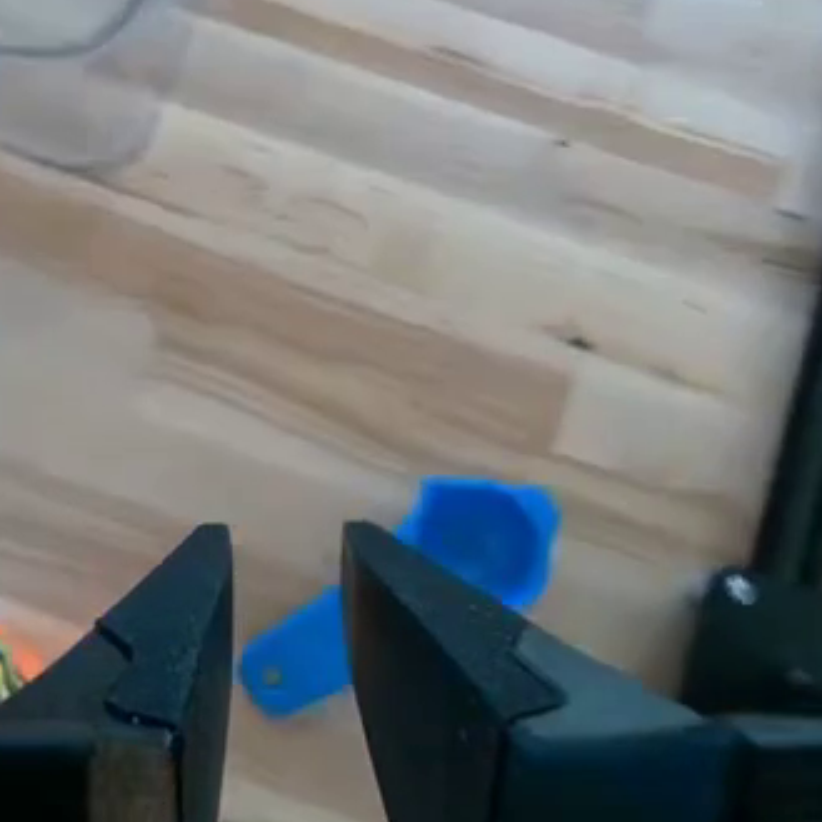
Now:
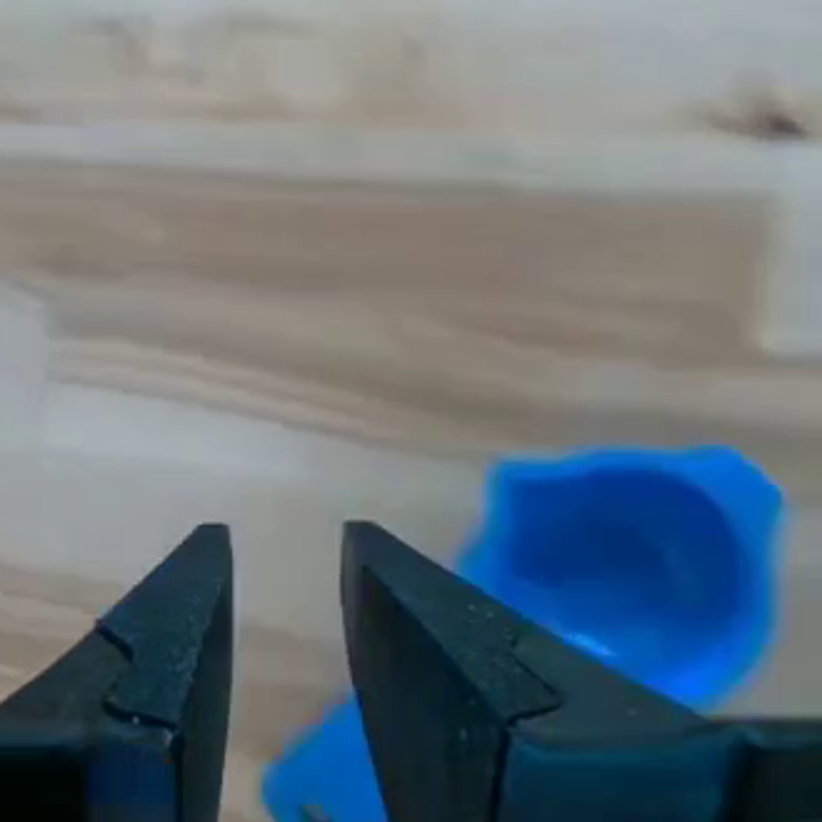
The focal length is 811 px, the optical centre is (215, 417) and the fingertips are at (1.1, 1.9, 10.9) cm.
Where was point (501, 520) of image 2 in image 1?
[427, 508]
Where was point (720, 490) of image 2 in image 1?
[534, 513]
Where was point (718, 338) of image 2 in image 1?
[533, 441]
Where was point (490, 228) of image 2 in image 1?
[433, 354]
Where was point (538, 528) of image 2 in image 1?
[442, 517]
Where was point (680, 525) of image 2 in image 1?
[510, 528]
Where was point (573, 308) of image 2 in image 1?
[468, 407]
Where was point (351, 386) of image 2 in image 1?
[343, 422]
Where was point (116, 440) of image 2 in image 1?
[188, 424]
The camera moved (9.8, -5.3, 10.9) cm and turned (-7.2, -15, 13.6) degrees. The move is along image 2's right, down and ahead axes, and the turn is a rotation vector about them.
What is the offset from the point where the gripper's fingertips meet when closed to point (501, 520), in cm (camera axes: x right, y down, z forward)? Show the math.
In image 1: (427, 508)
Lens distortion: small
With the camera's turn undone = (427, 508) rotated by (7.2, 15, -13.6) degrees = (679, 325)
Shift in y = 325 − 520 = -195 px
Pixels from centre = 325 − 417 = -92 px
Depth = (focal length × move down − pixels from centre × move ahead) / shift = (811 × (-5.3) − (-92) × 10.9) / (-195) = (-4298.3 − (-1002.8)) / (-195) = -3295.5 / (-195) = 16.9 cm
Right of the camera = (x − centre x) × depth / focal length = (501 − 215) × 16.9 / 811 = 6.0 cm
Down from the camera = (y − centre y) × depth / focal length = (520 − 417) × 16.9 / 811 = 2.1 cm
Offset = (right, down, depth) − fingertips = (6.0, 2.1, 16.9) − (1.1, 1.9, 10.9) = (4.9, 0.2, 6.0) cm
Between the fingers? no
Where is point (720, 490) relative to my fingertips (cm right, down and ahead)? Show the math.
In image 1: (534, 513)
Lens distortion: small
With the camera's turn undone = (534, 513) rotated by (7.2, 15, -13.6) degrees = (816, 300)
Shift in y = 300 − 490 = -190 px
Pixels from centre = 300 − 417 = -117 px
Depth = (focal length × move down − pixels from centre × move ahead) / shift = (811 × (-5.3) − (-117) × 10.9) / (-190) = (-4298.3 − (-1275.3)) / (-190) = -3023 / (-190) = 15.9 cm
Right of the camera = (x − centre x) × depth / focal length = (720 − 215) × 15.9 / 811 = 9.9 cm
Down from the camera = (y − centre y) × depth / focal length = (490 − 417) × 15.9 / 811 = 1.4 cm
Offset = (right, down, depth) − fingertips = (9.9, 1.4, 15.9) − (1.1, 1.9, 10.9) = (8.8, -0.5, 5.0) cm
Between the fingers? no
